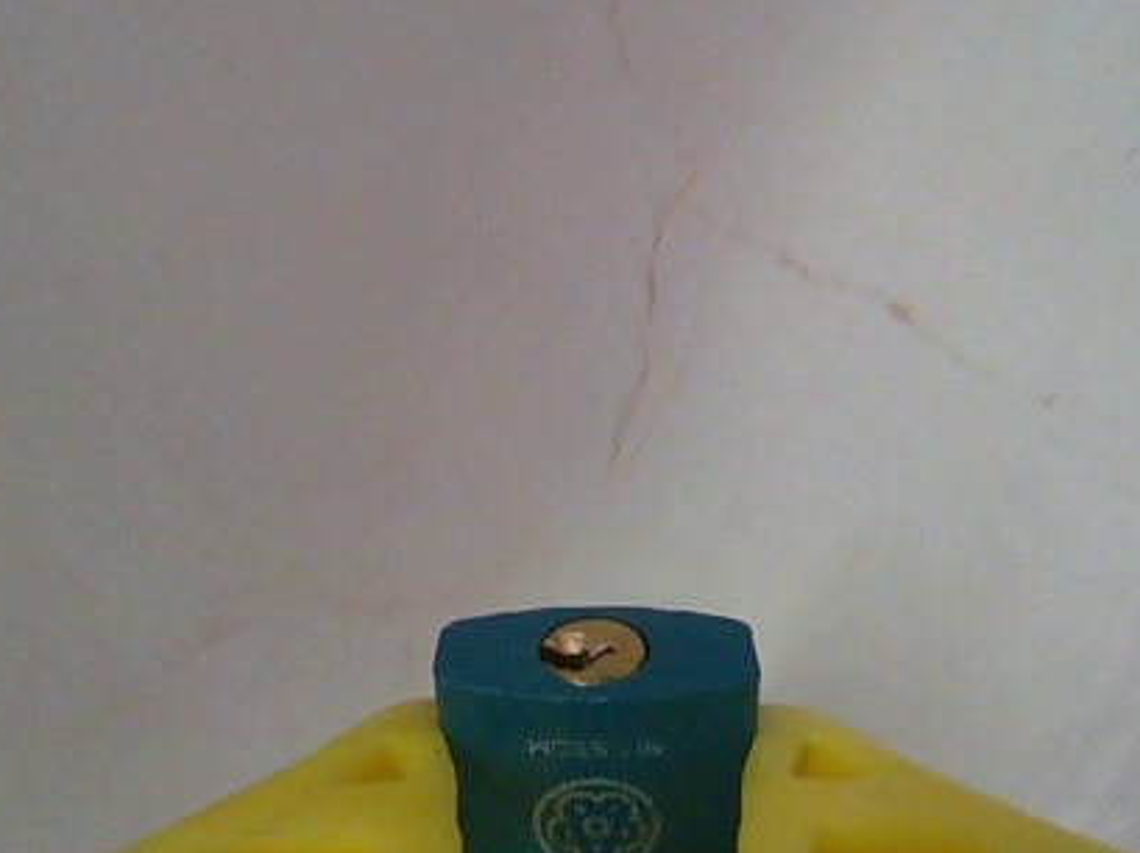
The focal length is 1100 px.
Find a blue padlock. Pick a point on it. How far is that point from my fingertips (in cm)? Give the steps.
Where the fingertips would meet: at (604, 777), depth ≈ 9.4 cm
Blue padlock: at (592, 762), depth ≈ 8.2 cm
Forward = object depth − fingertip depth = 8.2 − 9.4 = -1.2 cm
Right of the fingertips ≈ -0.1 cm
Down from the fingertips ≈ -0.5 cm
Distance = √(forward² + right² + down²) = √((-1.2)² + (-0.1)² + (-0.5)²) = 1.3 cm
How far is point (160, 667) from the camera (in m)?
0.156
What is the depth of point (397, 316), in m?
0.156
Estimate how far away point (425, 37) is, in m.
0.157
